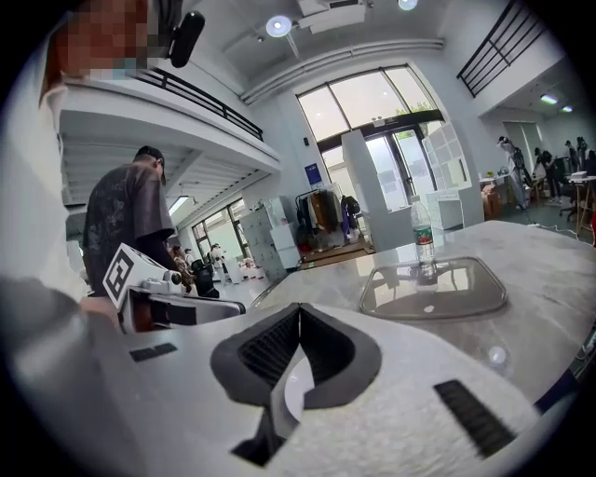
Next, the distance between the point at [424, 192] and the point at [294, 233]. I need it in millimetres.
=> 3237 mm
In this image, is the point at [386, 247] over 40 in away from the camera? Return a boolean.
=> True
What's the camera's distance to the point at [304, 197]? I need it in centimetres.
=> 291.3 cm
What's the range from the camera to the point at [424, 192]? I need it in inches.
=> 102.3 in
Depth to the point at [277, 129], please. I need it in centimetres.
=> 317.2 cm
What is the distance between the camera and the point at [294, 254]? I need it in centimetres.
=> 304.5 cm
